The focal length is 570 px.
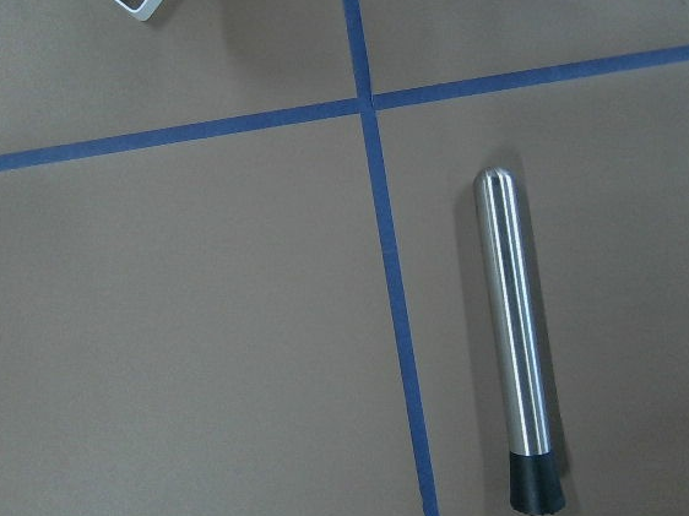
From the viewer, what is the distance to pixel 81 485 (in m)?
0.361

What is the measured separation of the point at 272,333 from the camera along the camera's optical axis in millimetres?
358

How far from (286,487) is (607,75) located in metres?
0.327

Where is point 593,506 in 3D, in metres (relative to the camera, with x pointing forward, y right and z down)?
(0.363, 0.159, 0.159)

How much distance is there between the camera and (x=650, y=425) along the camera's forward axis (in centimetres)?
36.2

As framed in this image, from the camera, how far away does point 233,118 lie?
35.3 cm

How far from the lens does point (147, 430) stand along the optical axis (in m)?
0.360

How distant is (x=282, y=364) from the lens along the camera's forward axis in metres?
0.359

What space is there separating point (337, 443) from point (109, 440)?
14.4 centimetres

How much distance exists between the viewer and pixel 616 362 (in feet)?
1.181

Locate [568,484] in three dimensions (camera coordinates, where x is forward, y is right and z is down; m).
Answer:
(0.363, 0.143, 0.145)

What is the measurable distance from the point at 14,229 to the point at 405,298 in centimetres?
24.8

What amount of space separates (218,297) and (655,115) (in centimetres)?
29.5

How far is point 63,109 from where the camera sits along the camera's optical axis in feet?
1.156

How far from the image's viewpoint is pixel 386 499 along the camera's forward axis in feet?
1.188

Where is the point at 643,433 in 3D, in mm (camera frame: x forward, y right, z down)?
(362, 190, 112)

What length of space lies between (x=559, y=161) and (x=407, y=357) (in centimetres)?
15.5

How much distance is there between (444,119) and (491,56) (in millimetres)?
48
